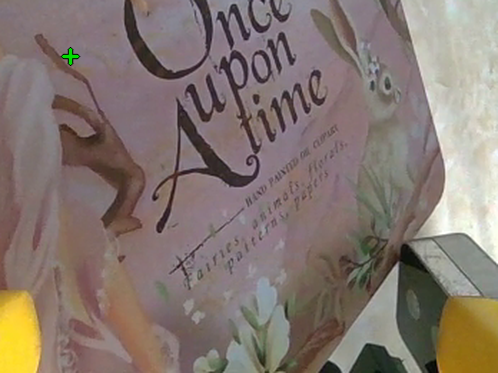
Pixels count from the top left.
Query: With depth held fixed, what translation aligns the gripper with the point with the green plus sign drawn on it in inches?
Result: left 1.3; up 1.3
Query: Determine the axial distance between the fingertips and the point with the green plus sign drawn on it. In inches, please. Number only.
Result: 1.4
